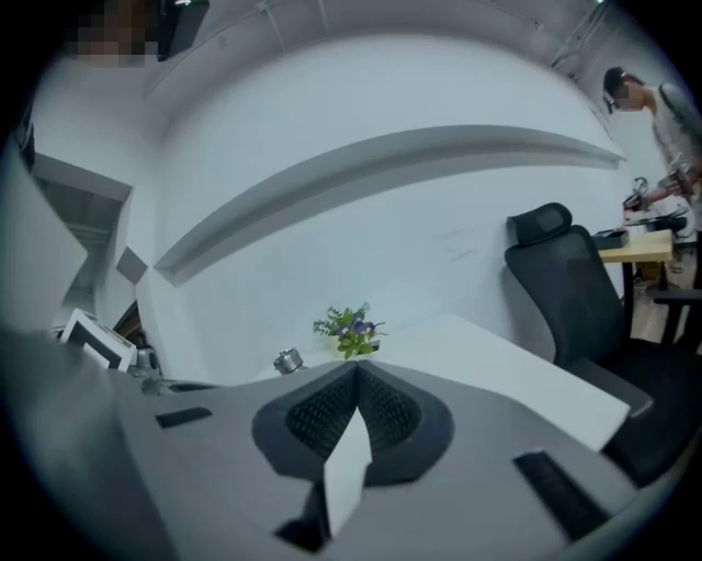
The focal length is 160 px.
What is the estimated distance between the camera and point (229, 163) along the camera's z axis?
1.836 feet

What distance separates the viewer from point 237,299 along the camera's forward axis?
721mm

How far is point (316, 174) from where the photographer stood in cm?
62.8

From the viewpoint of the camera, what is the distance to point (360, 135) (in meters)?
0.508

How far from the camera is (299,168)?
55.6 centimetres

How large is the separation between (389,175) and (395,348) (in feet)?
2.277

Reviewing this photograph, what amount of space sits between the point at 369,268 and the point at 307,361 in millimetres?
439

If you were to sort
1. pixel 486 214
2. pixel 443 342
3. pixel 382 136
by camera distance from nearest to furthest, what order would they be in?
pixel 443 342 → pixel 382 136 → pixel 486 214

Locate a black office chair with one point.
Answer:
(569, 286)

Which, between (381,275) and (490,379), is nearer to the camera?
(490,379)

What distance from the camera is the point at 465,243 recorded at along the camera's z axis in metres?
0.623

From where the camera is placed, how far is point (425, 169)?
2.100 feet

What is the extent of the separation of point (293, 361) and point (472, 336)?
1.407 feet

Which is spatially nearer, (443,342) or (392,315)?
(443,342)

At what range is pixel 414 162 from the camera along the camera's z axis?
0.644 meters

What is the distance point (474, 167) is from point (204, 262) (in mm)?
1522

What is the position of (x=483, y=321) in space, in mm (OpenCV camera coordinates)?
(551, 186, 611)

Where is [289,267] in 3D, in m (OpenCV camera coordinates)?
(-0.298, -0.049, 0.692)
